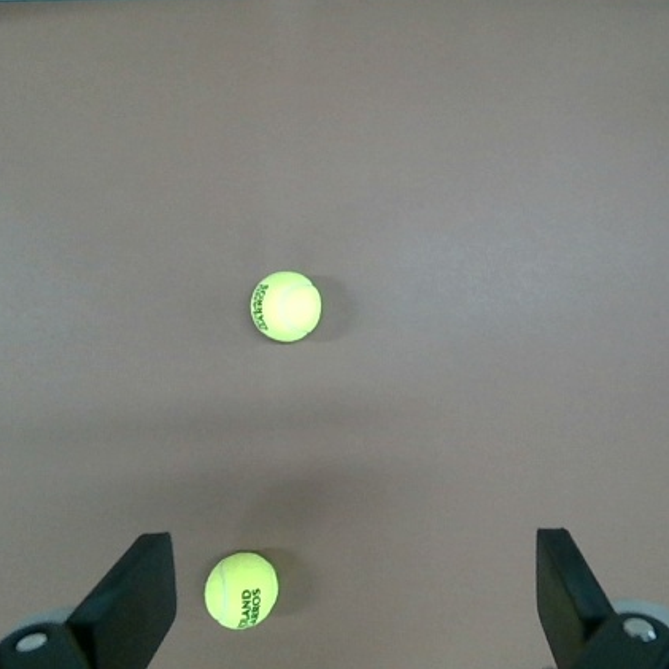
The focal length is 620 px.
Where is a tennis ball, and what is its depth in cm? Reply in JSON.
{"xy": [242, 585], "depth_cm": 56.2}
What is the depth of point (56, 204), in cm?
62.5
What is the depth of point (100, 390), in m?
0.622
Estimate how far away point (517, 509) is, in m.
0.624
